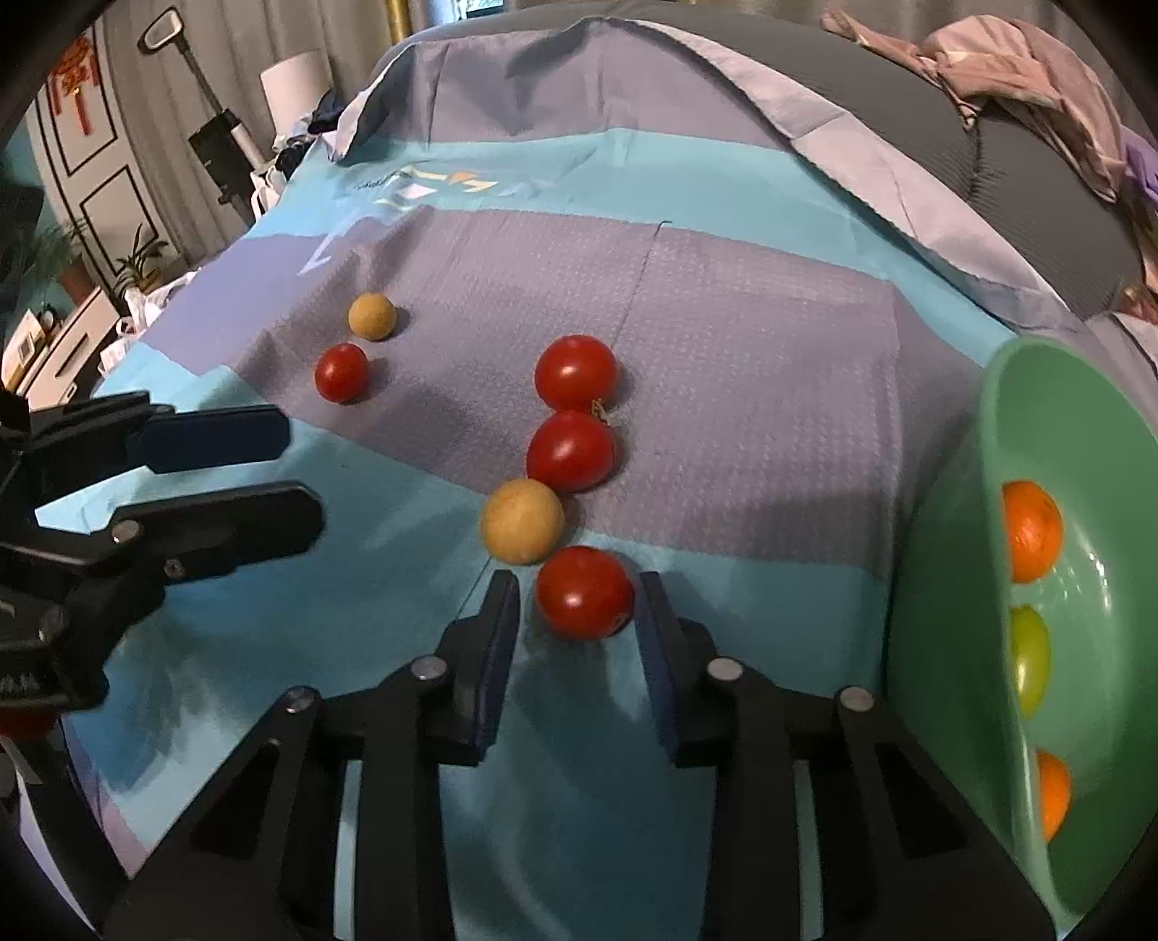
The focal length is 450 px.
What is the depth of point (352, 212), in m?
0.316
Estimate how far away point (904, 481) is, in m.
0.119
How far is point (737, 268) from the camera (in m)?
0.191
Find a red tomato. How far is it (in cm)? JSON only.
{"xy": [585, 593], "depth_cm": 11.3}
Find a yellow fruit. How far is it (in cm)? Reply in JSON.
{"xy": [520, 524], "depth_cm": 13.0}
